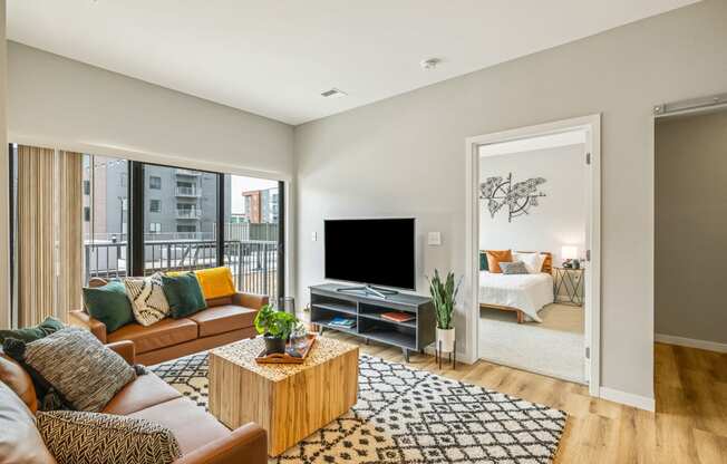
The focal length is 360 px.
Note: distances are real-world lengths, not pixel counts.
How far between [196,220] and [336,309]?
2040mm

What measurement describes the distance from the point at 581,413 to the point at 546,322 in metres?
2.43

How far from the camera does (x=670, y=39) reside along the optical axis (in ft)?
7.88

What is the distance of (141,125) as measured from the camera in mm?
3523

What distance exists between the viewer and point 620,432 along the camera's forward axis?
220 cm

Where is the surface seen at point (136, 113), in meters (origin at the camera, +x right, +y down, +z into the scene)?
(-2.23, -1.17, 3.50)

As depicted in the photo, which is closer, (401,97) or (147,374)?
(147,374)

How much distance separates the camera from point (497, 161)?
6797 mm

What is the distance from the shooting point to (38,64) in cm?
294

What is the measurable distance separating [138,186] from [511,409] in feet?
13.1

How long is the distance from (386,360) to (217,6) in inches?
123

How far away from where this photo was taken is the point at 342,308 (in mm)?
3938

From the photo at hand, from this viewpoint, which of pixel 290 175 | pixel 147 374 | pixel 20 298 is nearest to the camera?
pixel 147 374

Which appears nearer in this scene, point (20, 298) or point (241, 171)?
point (20, 298)

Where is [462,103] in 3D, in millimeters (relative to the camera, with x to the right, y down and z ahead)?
(940, -1227, 3393)

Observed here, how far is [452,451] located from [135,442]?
5.37 feet

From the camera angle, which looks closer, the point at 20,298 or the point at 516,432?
the point at 516,432

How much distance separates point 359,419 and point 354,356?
15.5 inches

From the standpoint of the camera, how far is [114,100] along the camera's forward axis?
3.35 m

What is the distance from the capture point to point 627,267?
8.36 feet

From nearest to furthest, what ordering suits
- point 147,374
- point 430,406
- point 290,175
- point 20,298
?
1. point 147,374
2. point 430,406
3. point 20,298
4. point 290,175

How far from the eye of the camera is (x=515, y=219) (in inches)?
261

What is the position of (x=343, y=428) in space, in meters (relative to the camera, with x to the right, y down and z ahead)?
(-0.12, 1.22, 2.21)
